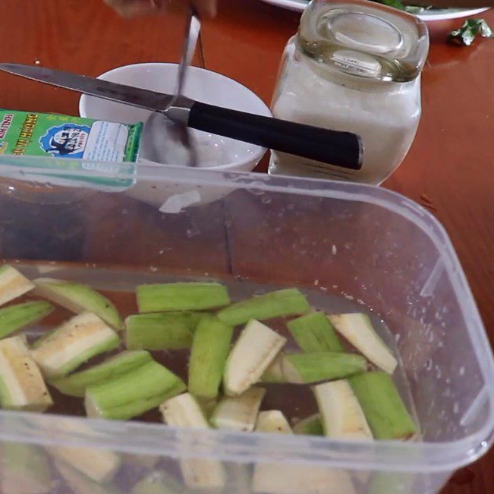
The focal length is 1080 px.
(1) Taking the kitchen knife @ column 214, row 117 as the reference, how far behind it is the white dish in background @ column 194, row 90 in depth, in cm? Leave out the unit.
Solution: 10.7
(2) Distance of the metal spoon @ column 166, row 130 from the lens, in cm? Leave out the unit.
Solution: 66.0
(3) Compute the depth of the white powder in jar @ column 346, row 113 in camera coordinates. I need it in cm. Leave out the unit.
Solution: 62.9
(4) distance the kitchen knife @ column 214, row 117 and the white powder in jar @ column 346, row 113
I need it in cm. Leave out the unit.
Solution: 8.0
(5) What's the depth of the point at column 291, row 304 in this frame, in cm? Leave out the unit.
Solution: 61.4
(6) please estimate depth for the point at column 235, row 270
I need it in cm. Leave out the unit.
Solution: 63.2
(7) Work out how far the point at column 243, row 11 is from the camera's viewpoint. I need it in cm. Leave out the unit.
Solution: 84.0
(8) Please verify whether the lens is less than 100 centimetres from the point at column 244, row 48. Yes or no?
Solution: yes
